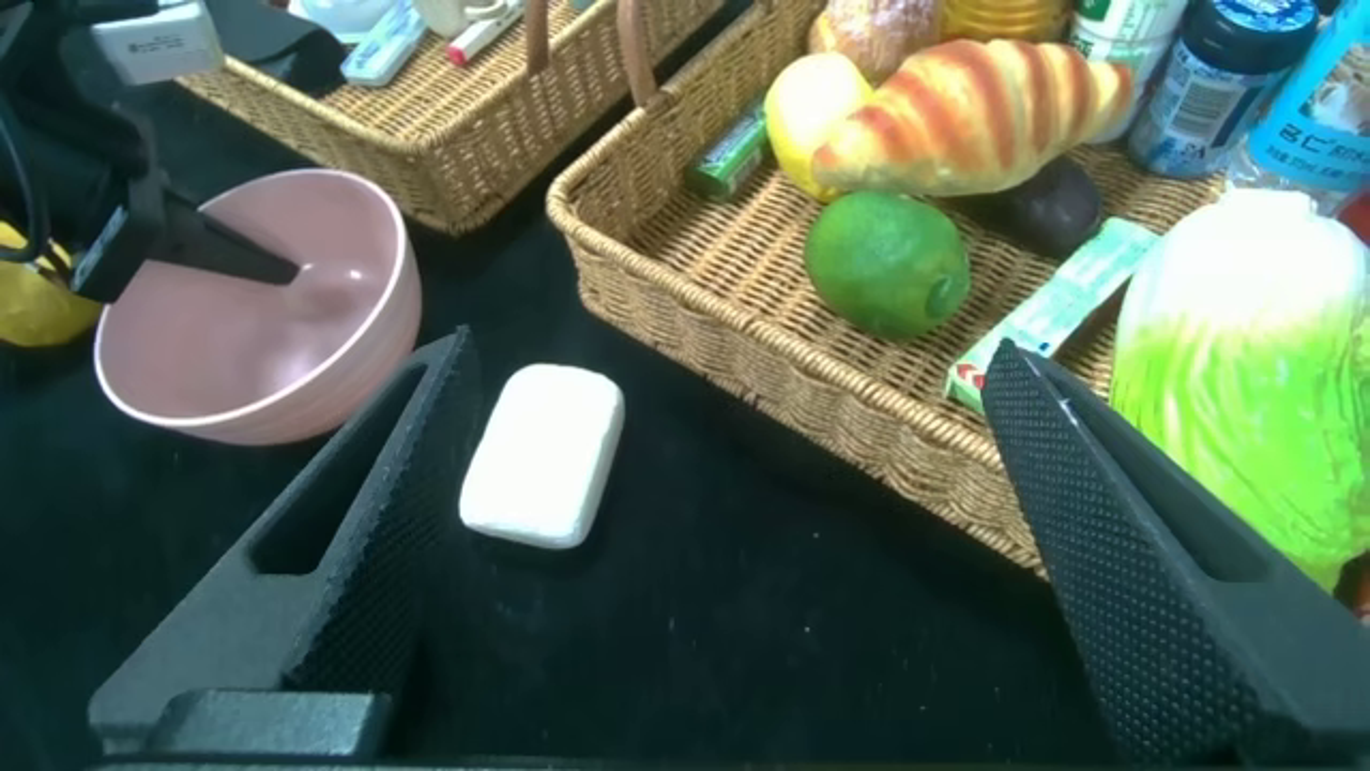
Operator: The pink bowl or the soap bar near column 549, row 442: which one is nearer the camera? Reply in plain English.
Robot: Should be the soap bar.
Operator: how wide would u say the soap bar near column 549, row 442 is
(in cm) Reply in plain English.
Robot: Looks like 6.1 cm.
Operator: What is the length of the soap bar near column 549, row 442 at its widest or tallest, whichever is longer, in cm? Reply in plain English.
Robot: Probably 8.7 cm.
